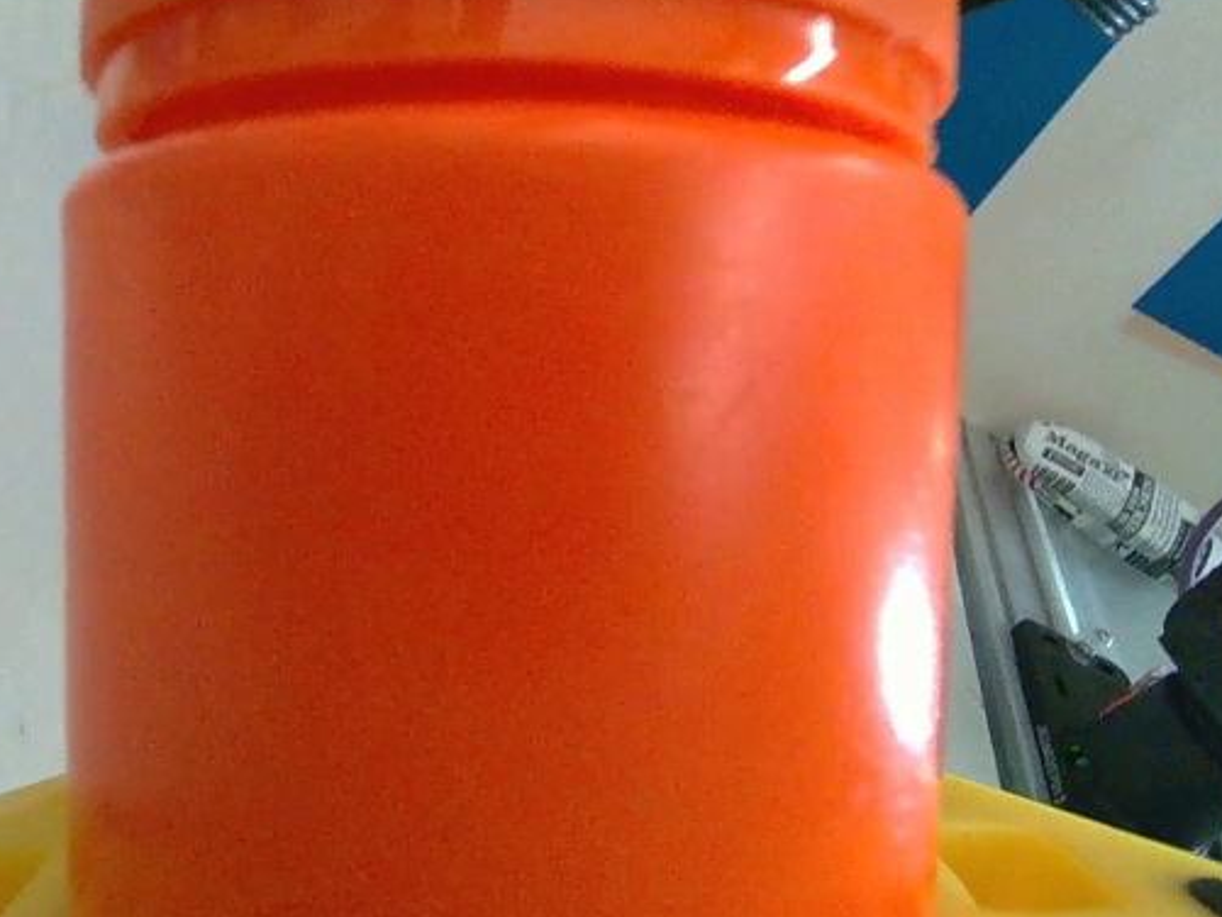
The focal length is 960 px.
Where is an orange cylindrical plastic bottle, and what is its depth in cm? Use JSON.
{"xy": [513, 230], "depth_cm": 4.8}
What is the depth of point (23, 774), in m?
0.267
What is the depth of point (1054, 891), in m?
0.067
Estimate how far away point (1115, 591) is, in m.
0.604
